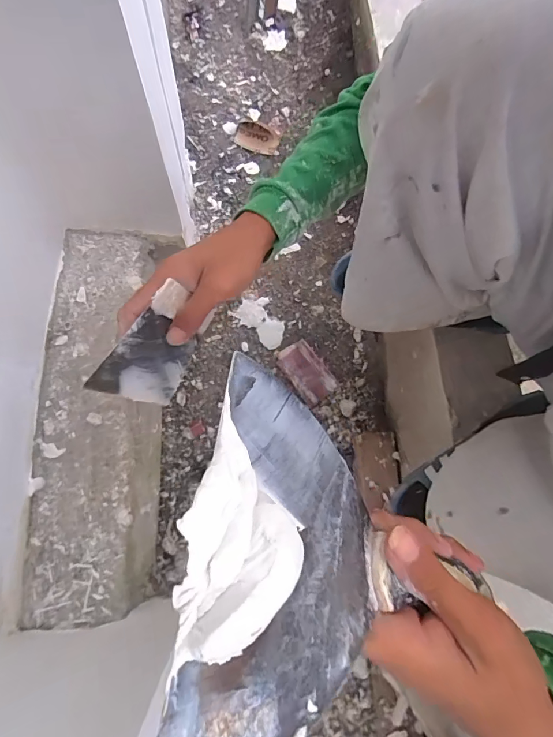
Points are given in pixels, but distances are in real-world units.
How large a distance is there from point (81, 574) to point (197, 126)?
0.918 metres

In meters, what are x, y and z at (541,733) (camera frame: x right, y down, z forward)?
(0.122, 0.167, 0.217)

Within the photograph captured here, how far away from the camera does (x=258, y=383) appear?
0.637 ft

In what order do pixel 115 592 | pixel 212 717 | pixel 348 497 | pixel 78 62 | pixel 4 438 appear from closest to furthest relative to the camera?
pixel 212 717 → pixel 348 497 → pixel 78 62 → pixel 4 438 → pixel 115 592

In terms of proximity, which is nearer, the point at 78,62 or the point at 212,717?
the point at 212,717

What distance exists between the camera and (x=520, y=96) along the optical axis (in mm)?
182

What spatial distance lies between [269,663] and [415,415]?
566 millimetres

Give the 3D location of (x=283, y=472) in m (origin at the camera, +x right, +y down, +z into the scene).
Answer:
(0.002, 0.046, 0.189)

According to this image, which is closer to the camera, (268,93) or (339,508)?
(339,508)

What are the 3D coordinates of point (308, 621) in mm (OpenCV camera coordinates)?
(12, 101, 176)

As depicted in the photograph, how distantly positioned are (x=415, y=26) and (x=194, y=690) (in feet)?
1.000

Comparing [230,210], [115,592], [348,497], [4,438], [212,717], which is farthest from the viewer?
[230,210]

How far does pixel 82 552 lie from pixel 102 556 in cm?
2.7

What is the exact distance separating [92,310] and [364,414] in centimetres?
55.5

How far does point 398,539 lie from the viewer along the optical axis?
0.202 m

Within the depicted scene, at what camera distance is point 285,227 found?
34.0 cm

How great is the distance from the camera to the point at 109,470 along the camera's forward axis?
0.570 meters

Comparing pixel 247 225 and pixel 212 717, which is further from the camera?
pixel 247 225

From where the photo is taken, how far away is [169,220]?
1.980 ft

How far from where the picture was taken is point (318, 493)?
200 millimetres

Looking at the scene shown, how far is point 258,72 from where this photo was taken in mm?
918

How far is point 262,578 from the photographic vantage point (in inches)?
5.60

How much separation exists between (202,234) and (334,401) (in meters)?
0.460
